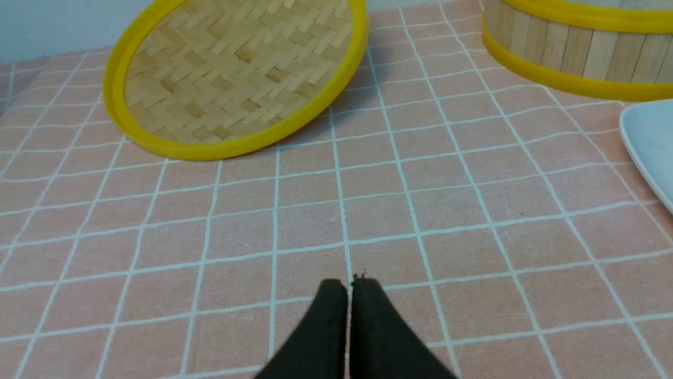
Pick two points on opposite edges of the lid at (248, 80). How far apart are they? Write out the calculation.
Physical span ≈ 22.6 cm
Endpoints: (103, 80), (350, 80)
Span in the image = 350 - 103 = 247 px
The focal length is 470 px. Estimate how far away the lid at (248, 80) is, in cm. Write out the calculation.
Depth = focal length * physical span / span in the image = 470 * 22.6 / 247 = 43.0 cm
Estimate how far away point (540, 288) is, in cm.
26.0
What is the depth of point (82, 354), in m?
0.263
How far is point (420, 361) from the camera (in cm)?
7.9
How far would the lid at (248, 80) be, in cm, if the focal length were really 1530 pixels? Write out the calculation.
Depth = focal length * physical span / span in the image = 1530 * 22.6 / 247 = 140.0 cm
